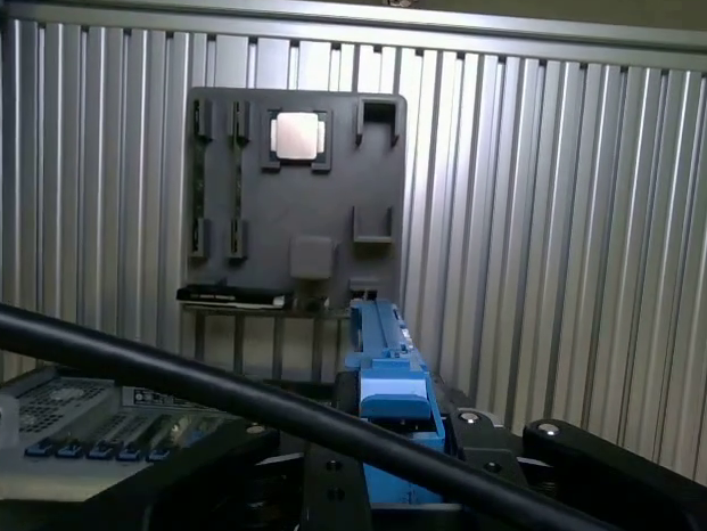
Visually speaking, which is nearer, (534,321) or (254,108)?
(254,108)

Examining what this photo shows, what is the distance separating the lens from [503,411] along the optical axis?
45.3cm

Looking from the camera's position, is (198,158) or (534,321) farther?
(534,321)

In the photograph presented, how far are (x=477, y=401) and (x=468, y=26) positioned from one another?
1.208ft

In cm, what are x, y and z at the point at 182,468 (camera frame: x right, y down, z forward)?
(-3.3, 3.9, 8.6)

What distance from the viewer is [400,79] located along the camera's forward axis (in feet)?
1.414

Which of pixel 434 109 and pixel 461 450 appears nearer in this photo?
pixel 461 450

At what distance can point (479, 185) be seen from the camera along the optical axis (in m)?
0.439

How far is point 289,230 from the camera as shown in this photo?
1.404ft

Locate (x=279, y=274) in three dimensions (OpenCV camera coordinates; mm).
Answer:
(-71, 8, 428)

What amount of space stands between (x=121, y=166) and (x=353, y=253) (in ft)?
0.791

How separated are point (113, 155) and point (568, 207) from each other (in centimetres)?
45.0

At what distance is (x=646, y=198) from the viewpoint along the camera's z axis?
1.457 feet

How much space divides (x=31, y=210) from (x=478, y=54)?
1.509 feet

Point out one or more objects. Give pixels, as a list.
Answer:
- thick black cable (216, 386)

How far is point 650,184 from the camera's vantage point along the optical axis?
0.444 metres

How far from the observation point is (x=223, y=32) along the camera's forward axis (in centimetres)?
42.4

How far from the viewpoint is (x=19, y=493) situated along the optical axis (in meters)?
0.278
